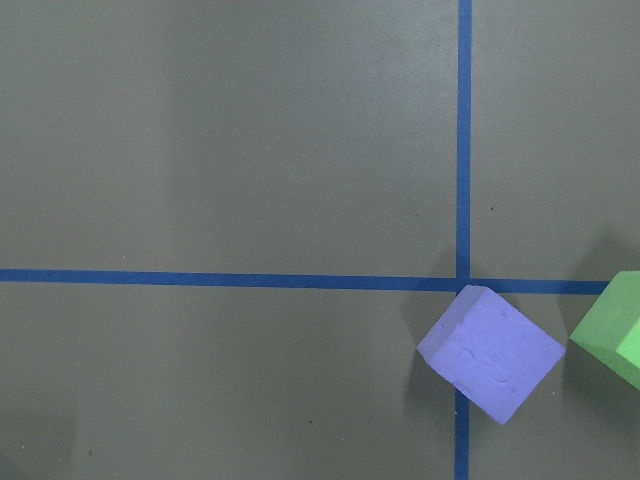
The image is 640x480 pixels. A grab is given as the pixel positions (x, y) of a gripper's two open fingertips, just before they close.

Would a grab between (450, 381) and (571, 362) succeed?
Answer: No

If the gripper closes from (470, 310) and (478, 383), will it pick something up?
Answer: No

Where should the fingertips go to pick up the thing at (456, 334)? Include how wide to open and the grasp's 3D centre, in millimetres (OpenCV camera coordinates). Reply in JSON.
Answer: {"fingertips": [[442, 397], [518, 295]], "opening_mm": 85, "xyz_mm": [108, 72, 310]}

